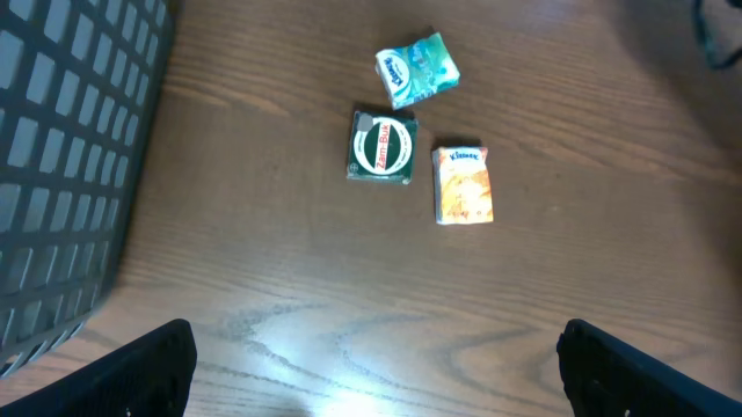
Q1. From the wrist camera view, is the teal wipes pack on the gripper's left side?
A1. nope

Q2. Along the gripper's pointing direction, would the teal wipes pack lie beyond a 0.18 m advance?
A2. yep

